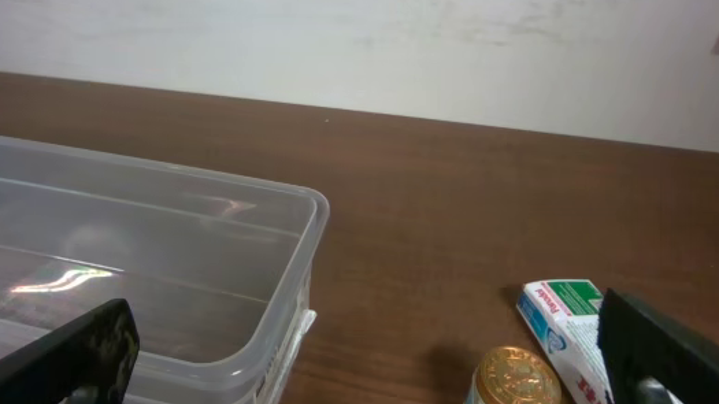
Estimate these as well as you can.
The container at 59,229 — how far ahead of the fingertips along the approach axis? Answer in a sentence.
Along the gripper's pointing direction, the container at 59,229 lies ahead of the fingertips by 21cm.

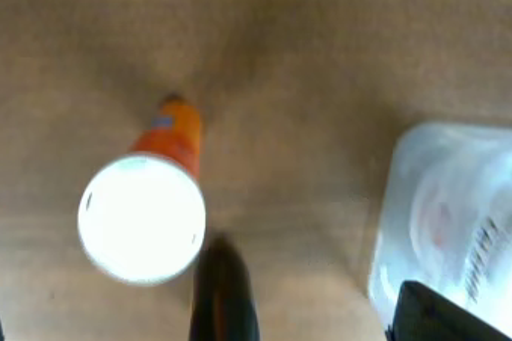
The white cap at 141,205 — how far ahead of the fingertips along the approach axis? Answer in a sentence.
Along the gripper's pointing direction, the white cap at 141,205 lies ahead of the fingertips by 4cm.

